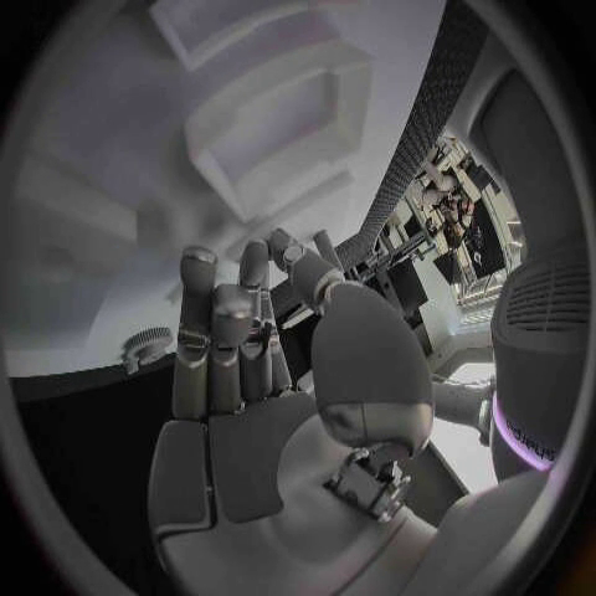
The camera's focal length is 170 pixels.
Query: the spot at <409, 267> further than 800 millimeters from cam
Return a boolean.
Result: true
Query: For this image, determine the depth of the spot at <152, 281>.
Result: 95 millimeters
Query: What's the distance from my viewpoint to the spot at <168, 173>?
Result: 51 millimeters
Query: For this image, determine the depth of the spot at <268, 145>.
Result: 68 millimeters
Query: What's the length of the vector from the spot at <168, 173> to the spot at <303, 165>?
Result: 68 millimeters
